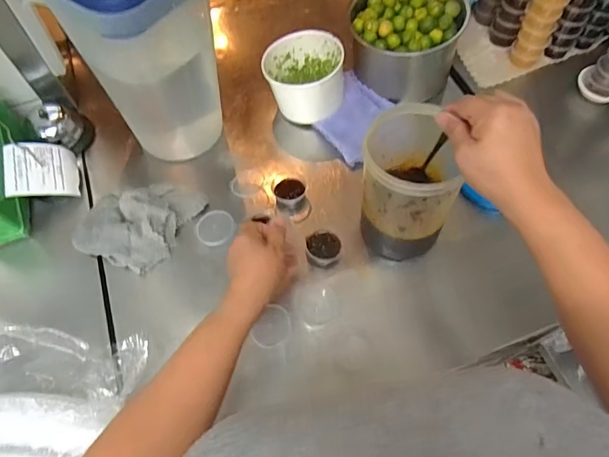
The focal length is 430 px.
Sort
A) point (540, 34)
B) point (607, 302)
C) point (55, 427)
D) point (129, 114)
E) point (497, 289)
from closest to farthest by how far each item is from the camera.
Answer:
point (607, 302), point (55, 427), point (129, 114), point (540, 34), point (497, 289)

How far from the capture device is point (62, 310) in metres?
0.673

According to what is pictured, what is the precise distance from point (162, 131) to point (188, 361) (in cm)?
34.4

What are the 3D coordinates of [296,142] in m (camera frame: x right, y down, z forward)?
(-0.012, -0.133, 0.678)

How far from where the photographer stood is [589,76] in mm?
669

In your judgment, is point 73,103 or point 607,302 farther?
point 73,103

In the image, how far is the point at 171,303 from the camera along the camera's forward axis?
0.628m

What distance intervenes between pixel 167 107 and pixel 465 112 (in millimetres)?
378

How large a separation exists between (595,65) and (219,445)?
747 mm

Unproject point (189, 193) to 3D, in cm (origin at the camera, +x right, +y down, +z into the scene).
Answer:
(-16.4, -4.9, 62.8)

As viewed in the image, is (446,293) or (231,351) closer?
(231,351)

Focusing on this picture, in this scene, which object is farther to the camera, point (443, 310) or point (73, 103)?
point (443, 310)

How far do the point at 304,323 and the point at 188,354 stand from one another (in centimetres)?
17.9

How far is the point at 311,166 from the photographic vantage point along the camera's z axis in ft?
2.146

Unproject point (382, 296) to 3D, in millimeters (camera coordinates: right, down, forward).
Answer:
(102, 89, 561)

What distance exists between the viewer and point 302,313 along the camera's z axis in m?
0.528

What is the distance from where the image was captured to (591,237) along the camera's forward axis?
34.2 centimetres

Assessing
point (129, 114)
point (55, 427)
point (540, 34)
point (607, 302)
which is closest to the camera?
point (607, 302)

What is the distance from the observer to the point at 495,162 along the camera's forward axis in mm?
362

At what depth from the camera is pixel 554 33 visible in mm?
692

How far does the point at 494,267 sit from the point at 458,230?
8.8 centimetres

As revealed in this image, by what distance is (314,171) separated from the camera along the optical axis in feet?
2.130

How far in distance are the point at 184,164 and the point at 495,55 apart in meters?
0.551
